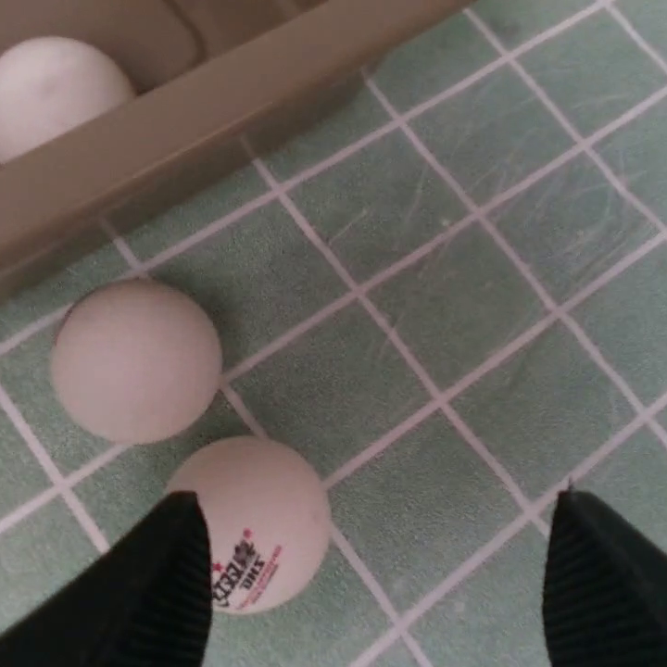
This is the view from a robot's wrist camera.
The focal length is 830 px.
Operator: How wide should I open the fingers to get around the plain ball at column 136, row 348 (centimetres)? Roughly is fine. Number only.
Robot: 4
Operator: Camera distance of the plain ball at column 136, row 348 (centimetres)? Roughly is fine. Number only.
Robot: 19
